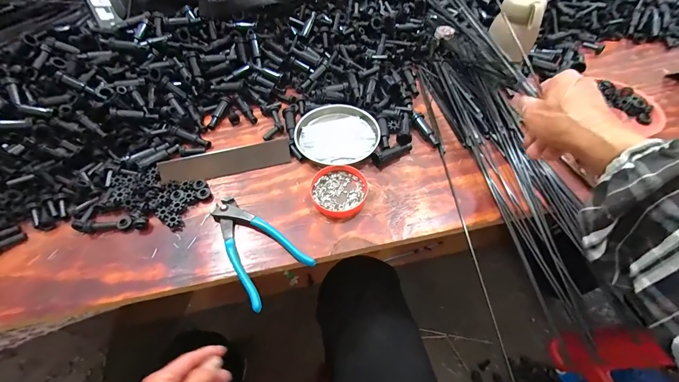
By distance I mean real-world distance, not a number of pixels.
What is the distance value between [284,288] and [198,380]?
2.679ft

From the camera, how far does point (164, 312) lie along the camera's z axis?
1.079m

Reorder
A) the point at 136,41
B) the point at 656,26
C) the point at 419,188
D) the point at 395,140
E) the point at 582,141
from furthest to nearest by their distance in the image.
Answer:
the point at 656,26
the point at 136,41
the point at 395,140
the point at 419,188
the point at 582,141

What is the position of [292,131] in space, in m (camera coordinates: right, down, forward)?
(-0.078, -0.099, 0.510)

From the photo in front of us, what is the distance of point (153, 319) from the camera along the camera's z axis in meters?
1.067

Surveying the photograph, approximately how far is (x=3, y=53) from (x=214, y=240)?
535mm

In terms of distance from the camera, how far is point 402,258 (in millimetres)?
1205

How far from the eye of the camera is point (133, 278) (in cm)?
38.5

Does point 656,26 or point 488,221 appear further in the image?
point 656,26

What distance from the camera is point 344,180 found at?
459mm

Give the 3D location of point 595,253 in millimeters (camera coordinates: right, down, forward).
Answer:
(215, 53, 259)

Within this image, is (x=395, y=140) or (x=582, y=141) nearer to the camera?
(x=582, y=141)

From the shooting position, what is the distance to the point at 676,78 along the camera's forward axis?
60.4 centimetres

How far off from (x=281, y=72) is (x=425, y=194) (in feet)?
1.179

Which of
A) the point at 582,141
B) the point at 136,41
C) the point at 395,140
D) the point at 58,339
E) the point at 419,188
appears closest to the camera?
the point at 582,141

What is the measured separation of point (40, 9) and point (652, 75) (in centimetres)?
127.6

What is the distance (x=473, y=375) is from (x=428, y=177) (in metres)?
0.810

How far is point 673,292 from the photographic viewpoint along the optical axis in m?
0.221

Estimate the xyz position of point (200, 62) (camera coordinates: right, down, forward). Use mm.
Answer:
(-258, -240, 576)

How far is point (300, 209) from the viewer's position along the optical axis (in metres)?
0.433

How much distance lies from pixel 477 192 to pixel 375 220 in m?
0.159

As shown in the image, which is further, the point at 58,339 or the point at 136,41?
the point at 58,339

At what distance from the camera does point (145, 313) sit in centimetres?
105.7
